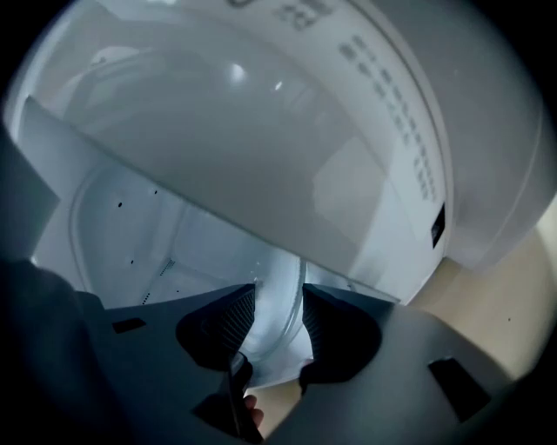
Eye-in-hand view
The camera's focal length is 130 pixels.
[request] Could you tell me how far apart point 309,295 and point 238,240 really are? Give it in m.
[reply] Roughly 0.251 meters.
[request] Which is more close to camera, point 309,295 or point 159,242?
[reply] Point 309,295.
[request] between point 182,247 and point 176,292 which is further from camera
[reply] Point 182,247.
